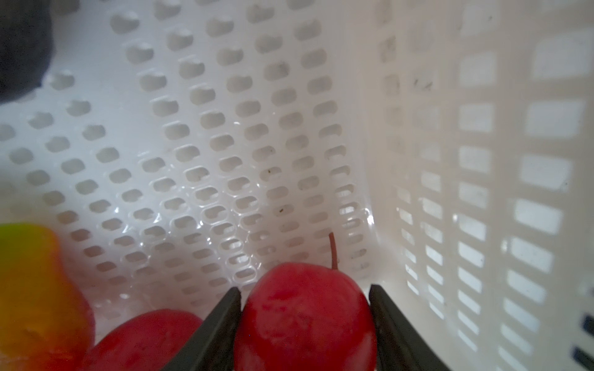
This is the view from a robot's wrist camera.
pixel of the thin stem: <334, 252>
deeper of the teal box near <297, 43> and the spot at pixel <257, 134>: Not in the image.
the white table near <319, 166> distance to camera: Not in the image.
